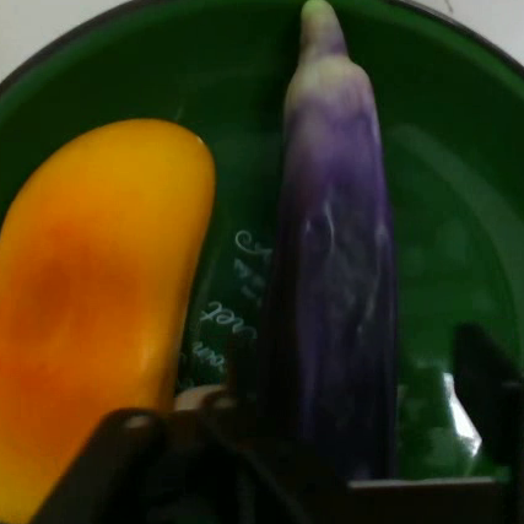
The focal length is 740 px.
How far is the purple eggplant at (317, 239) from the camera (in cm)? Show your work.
Actual span ~ 3.2 cm
Edges: (276, 239), (392, 239)
Apparent span = 392 - 276 = 116 px
Distance = focal length * actual span / apparent span = 740 * 3.2 / 116 = 20.4 cm
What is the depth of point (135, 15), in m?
0.217
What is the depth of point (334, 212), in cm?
20.3
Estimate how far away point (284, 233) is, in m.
0.210
